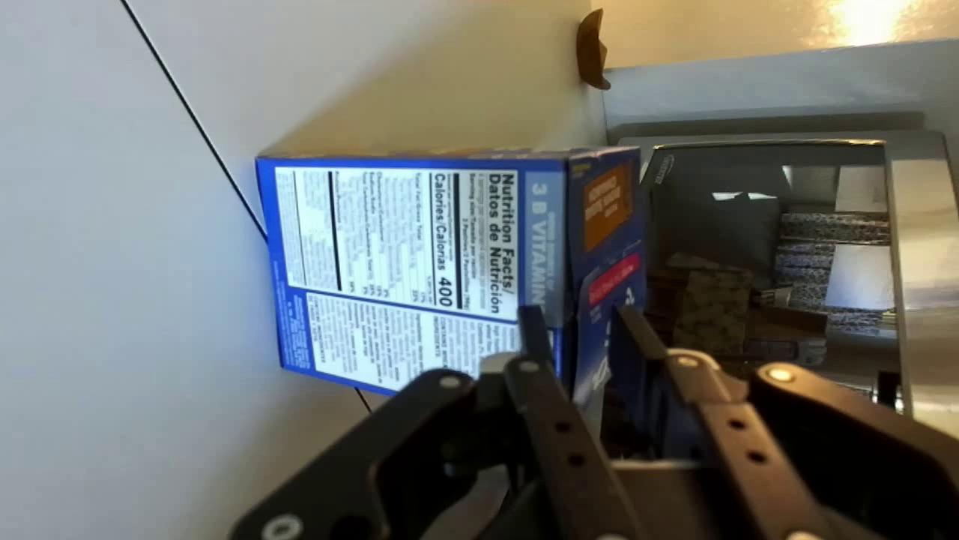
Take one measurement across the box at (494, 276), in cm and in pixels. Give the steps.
Real span ~ 15.4 cm
Opposite edges: (273, 282), (643, 272)
Span in the image = sqrt((643 - 273)**2 + (282 - 272)**2) = 370 px
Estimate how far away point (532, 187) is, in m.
0.166
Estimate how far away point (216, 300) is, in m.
0.219
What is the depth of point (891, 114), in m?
0.485
